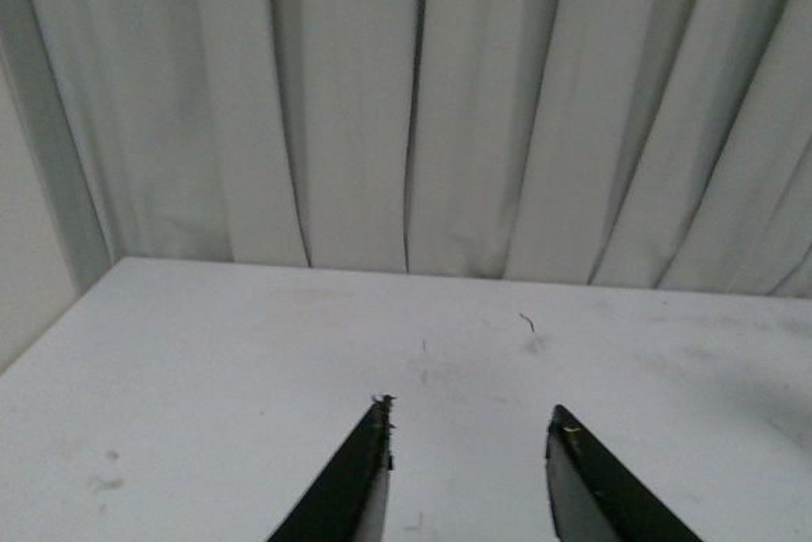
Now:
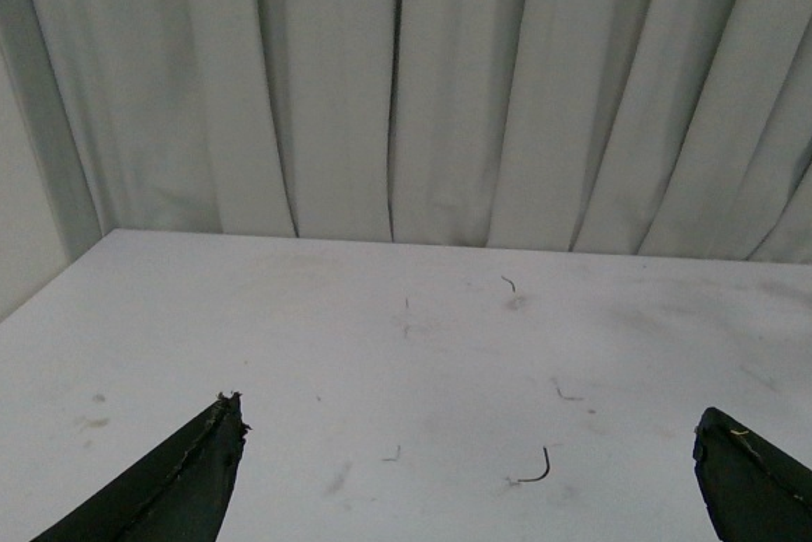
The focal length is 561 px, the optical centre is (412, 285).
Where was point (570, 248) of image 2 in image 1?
[589, 282]
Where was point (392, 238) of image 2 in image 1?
[407, 270]
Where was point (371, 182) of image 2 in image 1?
[387, 215]
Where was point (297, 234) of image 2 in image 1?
[310, 264]
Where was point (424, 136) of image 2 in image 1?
[444, 171]
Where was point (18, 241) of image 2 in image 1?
[27, 279]
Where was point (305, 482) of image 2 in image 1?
out of view
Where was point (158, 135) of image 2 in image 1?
[169, 164]
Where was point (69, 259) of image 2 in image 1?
[78, 292]
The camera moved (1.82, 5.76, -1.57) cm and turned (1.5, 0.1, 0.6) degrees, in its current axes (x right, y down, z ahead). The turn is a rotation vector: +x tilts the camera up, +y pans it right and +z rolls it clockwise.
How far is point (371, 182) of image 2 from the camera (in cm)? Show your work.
Match in image 1: (387, 215)
Lens distortion: small
Corrected for the turn = (387, 215) rotated by (-1.5, -0.1, -0.6) degrees = (385, 230)
Shift in y = 230 − 182 = 48 px
Pixels from centre = 230 − 285 = -55 px
Depth = (focal length × move down − pixels from centre × move ahead) / shift = (561 × 5.76 − (-55) × (-1.57)) / 48 = (3231.36 − 86.35) / 48 = 3145.01 / 48 = 65.5 cm
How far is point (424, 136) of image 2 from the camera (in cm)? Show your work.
Match in image 1: (444, 171)
Lens distortion: small
Corrected for the turn = (444, 171) rotated by (-1.5, -0.1, -0.6) degrees = (442, 186)
Shift in y = 186 − 136 = 50 px
Pixels from centre = 186 − 285 = -99 px
Depth = (focal length × move down − pixels from centre × move ahead) / shift = (561 × 5.76 − (-99) × (-1.57)) / 50 = (3231.36 − 155.43) / 50 = 3075.93 / 50 = 61.5 cm
